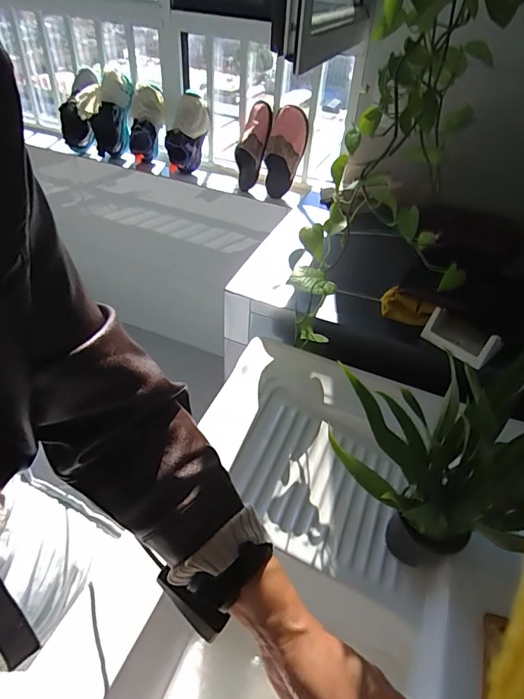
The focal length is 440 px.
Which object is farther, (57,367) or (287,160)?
(287,160)

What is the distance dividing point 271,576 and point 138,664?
26.7 cm

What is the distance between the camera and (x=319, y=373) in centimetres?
71.9

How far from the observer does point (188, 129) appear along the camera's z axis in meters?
1.32

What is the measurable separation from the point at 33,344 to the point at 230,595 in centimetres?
23.6

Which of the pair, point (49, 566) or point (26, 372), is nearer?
point (26, 372)

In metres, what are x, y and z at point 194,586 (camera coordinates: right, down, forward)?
(-0.052, 0.182, 0.349)

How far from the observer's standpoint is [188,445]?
35.6cm

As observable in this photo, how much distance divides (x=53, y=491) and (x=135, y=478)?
28.8 centimetres

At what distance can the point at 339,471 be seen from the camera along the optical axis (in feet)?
2.16

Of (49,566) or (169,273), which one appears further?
(169,273)

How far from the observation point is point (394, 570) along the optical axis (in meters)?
0.56

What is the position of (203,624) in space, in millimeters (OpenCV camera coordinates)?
(-49, 230, 381)

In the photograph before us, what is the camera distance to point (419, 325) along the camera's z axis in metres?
0.72

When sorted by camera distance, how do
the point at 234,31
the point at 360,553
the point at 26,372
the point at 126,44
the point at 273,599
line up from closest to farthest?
1. the point at 26,372
2. the point at 273,599
3. the point at 360,553
4. the point at 234,31
5. the point at 126,44

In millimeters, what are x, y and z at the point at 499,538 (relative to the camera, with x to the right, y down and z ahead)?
(228, 181, 425)

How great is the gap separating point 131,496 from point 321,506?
0.33 m

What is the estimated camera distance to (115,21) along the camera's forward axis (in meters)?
1.29

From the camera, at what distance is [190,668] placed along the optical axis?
0.53 metres

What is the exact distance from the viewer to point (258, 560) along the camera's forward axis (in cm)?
34.7

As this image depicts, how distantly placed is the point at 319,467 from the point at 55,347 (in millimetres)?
458

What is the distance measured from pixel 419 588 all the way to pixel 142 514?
1.237 feet

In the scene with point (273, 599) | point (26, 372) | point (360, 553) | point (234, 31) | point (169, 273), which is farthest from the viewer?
point (169, 273)
